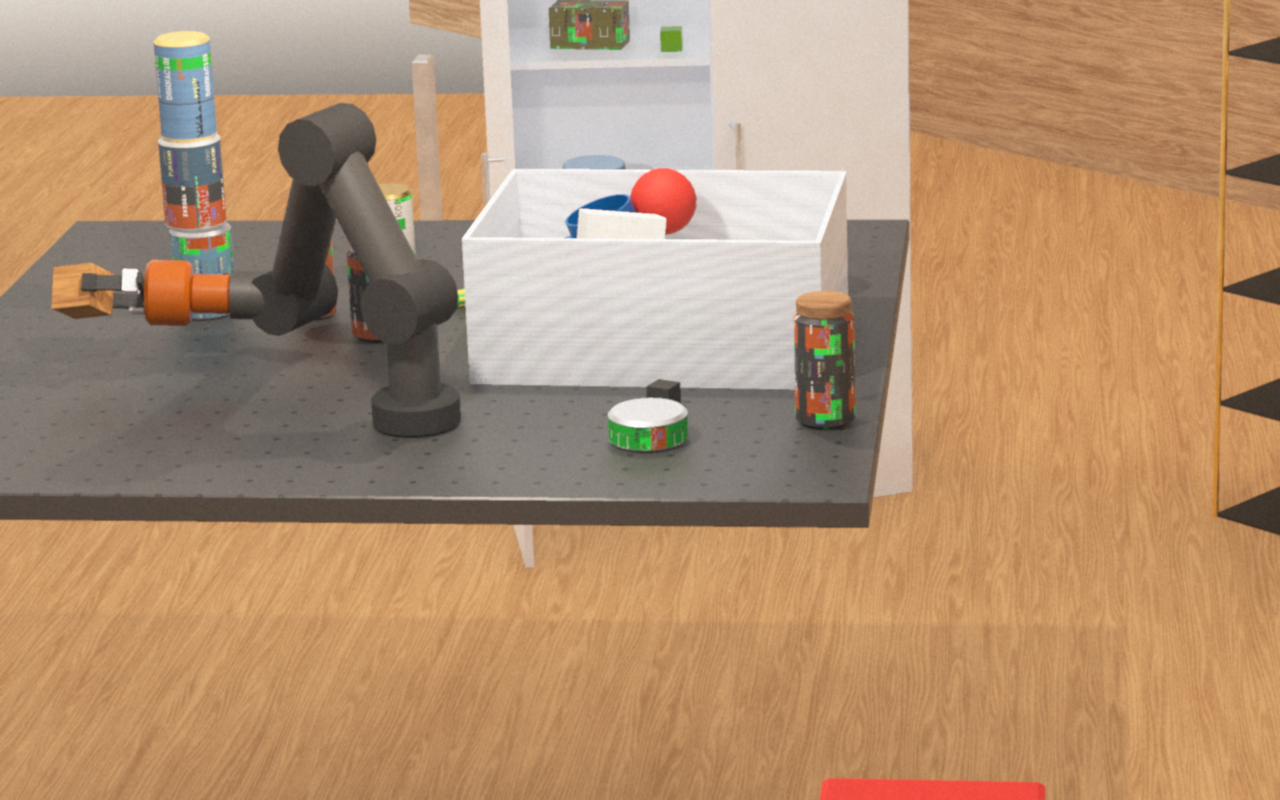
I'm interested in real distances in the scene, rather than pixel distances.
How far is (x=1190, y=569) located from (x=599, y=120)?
4.271ft

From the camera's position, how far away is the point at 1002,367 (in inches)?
247.89

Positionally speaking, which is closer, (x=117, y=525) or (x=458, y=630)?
(x=458, y=630)

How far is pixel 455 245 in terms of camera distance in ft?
14.03

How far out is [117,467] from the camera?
351.6cm

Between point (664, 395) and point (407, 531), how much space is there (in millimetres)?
2022

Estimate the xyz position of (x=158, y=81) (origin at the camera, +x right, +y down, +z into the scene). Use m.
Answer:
(-0.571, -0.378, 3.927)

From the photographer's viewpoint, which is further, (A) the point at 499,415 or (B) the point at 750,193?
(B) the point at 750,193

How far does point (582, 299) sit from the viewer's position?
12.096ft

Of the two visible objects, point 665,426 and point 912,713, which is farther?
point 912,713

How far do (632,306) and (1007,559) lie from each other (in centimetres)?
182.9

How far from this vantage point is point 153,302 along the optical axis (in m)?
3.77

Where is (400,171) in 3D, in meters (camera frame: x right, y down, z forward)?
(-0.566, -0.540, 7.832)

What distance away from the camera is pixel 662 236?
3.75 meters

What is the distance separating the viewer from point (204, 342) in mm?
3921

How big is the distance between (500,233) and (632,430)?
1.533ft

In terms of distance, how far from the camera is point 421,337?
355.7 cm

